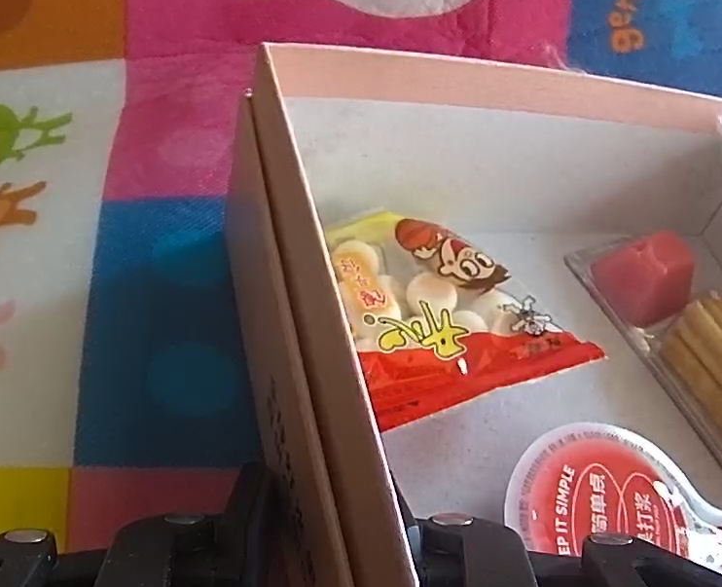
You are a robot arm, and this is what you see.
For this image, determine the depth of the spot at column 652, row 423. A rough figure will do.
approx. 8 in
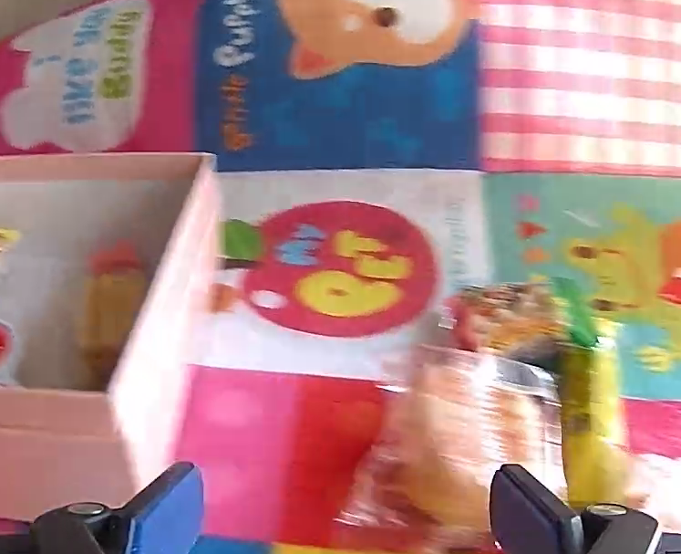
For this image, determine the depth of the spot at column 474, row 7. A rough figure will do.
approx. 17 in
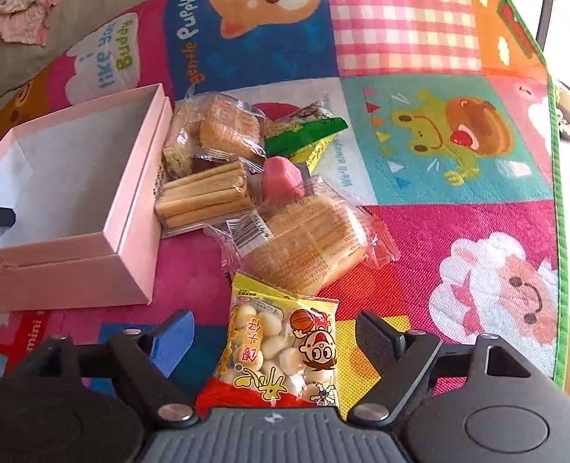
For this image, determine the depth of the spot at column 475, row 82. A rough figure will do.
approx. 13 in
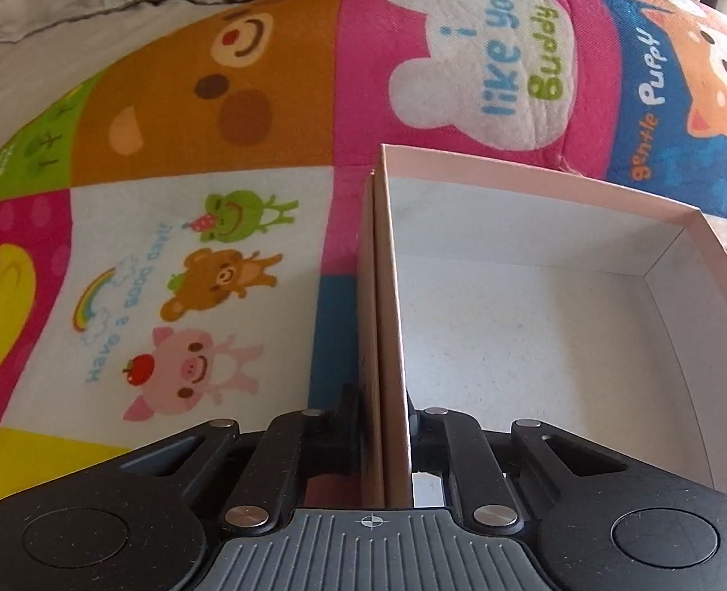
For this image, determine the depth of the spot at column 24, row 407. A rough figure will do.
approx. 7 in
